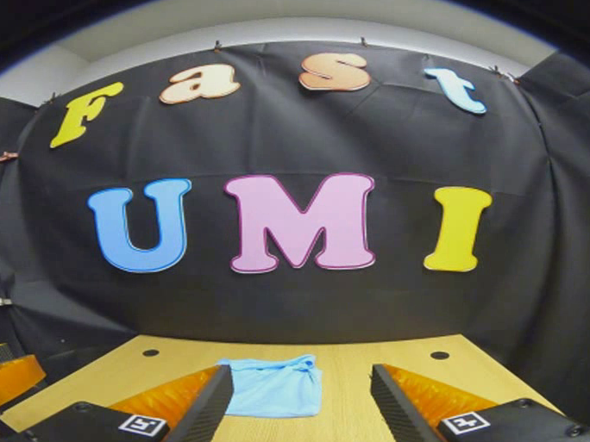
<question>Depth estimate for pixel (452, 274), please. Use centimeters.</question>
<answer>73.3 centimeters or so.</answer>
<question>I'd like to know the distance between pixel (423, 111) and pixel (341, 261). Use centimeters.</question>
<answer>Straight line: 57.3 centimeters.</answer>
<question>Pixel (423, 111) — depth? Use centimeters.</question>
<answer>Around 70.7 centimeters.</answer>
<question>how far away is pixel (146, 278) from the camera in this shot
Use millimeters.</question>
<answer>Pixel (146, 278) sits about 712 millimeters away.</answer>
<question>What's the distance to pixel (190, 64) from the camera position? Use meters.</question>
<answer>Roughly 0.725 meters.</answer>
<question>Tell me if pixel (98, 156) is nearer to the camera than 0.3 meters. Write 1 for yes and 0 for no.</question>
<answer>0</answer>
